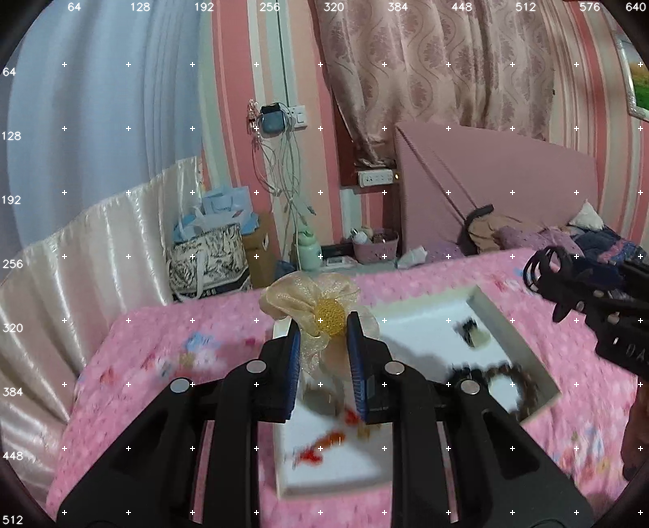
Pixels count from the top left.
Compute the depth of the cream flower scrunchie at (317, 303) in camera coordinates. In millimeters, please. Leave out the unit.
118

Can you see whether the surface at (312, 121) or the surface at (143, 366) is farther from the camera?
surface at (312, 121)

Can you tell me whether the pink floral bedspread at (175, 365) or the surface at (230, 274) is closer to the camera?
pink floral bedspread at (175, 365)

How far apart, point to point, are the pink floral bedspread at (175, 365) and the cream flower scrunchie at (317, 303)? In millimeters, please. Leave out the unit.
304

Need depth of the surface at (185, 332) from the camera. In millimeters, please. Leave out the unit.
359

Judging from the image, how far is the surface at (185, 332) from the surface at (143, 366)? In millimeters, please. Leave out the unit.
97

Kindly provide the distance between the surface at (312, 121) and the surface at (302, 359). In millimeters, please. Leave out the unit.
960

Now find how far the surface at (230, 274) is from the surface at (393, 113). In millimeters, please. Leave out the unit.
865

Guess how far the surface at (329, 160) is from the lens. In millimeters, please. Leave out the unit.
958

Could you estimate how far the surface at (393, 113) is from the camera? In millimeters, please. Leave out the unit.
881

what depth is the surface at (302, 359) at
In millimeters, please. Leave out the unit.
108

